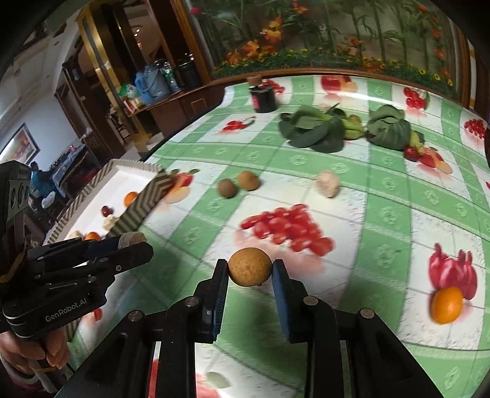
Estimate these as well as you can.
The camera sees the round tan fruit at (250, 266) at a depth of 10.9 centimeters.
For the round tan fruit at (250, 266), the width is 2.6 centimeters.
